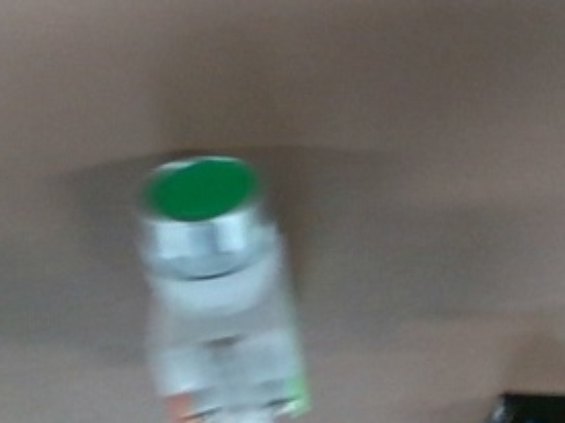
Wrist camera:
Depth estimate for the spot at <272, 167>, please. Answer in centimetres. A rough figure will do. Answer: 19 centimetres.
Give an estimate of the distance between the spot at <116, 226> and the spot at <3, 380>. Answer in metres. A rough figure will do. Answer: 0.07 metres.
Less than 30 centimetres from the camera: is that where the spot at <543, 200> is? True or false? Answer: True.
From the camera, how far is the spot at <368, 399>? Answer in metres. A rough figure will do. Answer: 0.24 metres.
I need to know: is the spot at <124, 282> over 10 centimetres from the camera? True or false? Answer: True.
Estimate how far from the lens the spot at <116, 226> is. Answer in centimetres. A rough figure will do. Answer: 19 centimetres.
